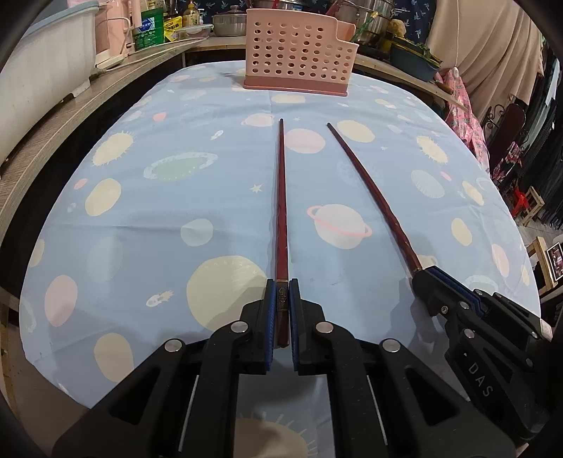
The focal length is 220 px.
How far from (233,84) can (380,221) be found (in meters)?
0.332

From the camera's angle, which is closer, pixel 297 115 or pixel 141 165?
pixel 141 165

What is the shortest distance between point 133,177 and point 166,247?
0.319 feet

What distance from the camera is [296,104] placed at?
0.888ft

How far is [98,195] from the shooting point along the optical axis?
0.156 metres

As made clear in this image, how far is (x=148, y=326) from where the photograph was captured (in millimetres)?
106

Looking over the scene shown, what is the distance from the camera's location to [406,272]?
0.472 ft

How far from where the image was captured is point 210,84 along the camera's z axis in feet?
1.018

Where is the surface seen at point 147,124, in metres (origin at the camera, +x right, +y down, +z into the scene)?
(-0.181, -0.140, 0.225)

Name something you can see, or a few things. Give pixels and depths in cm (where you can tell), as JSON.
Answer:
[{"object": "wooden counter", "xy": [63, 130]}, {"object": "white tub", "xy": [38, 80]}, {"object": "blue planet-print tablecloth", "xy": [141, 217], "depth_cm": 14.8}, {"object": "pink perforated utensil basket", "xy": [298, 52], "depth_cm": 25.3}]

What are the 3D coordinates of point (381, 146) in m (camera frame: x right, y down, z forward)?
(0.123, -0.102, 0.236)

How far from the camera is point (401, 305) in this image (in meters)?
0.129

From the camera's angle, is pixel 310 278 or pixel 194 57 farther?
pixel 194 57

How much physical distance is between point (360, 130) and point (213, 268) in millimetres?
241

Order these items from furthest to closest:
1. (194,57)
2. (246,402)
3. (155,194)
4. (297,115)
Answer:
1. (194,57)
2. (297,115)
3. (155,194)
4. (246,402)

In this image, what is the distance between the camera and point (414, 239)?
162 millimetres

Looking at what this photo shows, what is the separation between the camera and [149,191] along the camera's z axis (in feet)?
0.538

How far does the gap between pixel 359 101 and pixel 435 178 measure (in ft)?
0.618
